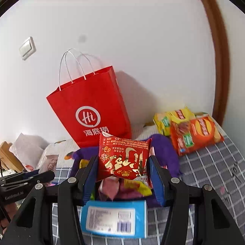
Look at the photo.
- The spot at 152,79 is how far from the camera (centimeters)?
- The camera is 41.7 centimeters from the spot at 152,79.
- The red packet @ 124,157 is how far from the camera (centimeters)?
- The camera is 10.4 centimeters from the red packet @ 124,157.
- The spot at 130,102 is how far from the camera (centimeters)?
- The camera is 47.2 centimeters from the spot at 130,102.
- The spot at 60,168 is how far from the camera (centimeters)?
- The camera is 40.6 centimeters from the spot at 60,168.
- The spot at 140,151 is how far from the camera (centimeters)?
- The camera is 10.8 centimeters from the spot at 140,151.
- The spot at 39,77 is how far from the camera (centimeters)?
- The camera is 38.0 centimeters from the spot at 39,77.
